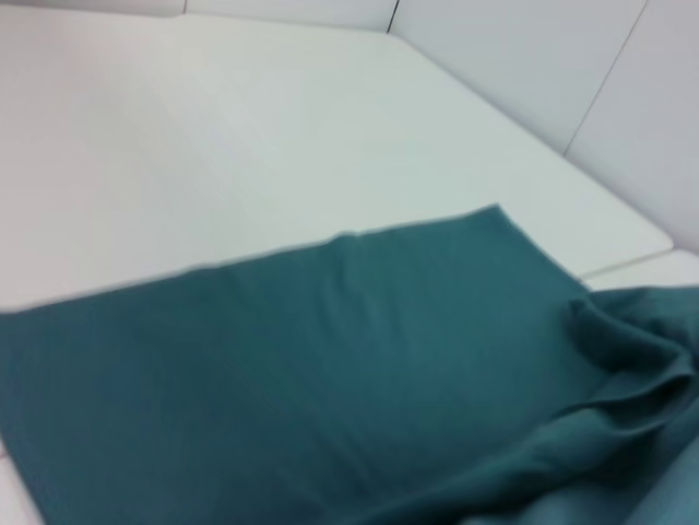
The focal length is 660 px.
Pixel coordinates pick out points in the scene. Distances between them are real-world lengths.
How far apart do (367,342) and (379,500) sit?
0.425ft

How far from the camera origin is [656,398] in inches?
20.36

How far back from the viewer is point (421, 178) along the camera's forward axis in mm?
733

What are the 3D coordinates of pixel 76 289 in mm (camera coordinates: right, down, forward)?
(-173, 15, 438)

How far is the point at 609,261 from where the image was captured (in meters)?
0.721

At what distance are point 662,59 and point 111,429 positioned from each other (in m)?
0.765

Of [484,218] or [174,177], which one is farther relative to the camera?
[484,218]

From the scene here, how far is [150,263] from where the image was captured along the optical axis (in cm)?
48.1

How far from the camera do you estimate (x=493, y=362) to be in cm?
51.7

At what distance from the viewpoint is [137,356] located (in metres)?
0.409

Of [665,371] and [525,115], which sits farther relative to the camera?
[525,115]

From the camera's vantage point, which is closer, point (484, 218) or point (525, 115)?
point (484, 218)

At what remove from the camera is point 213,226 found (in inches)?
21.28

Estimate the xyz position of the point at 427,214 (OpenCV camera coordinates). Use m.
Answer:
(0.086, -0.052, 0.671)

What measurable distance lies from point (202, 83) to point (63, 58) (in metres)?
0.142

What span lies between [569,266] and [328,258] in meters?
0.277

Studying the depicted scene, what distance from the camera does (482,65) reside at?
1011mm
